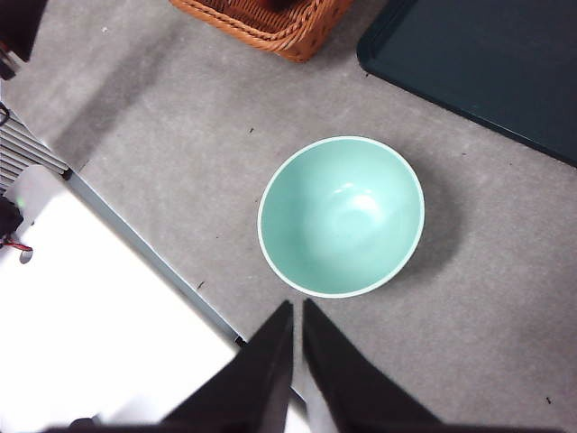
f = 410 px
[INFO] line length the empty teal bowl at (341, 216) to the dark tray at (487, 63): 17.5 centimeters
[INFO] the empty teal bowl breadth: 12.4 centimeters
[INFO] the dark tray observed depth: 33.8 centimeters
